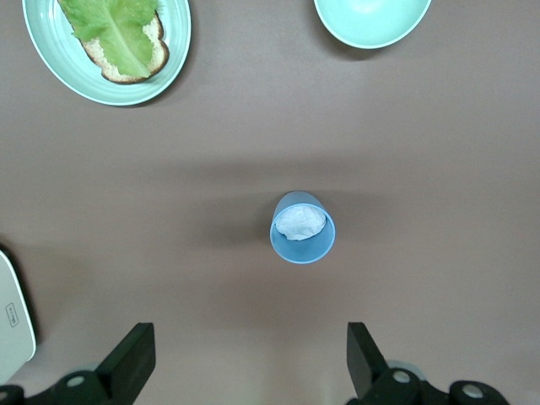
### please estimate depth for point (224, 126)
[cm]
45.6

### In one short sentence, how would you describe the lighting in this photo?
The lighting is fairly even, with soft shadows and faint reflections on the surface.

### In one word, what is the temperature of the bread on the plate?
Unknown

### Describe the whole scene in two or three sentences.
A smooth grey-brown surface holds a blue cup with something white inside, a mint-green plate with bread and a green leaf, and part of a mint-green bowl. A white object with rounded corners pokes in at the left edge. Two black gripper fingers are visible along the bottom.

